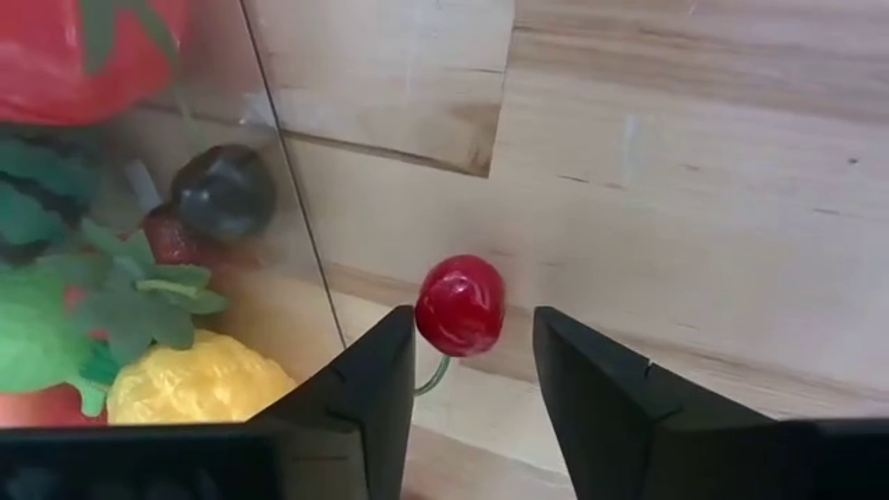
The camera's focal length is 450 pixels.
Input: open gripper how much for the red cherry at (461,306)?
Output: around 0.022 m
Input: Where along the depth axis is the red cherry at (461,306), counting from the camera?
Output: around 0.104 m
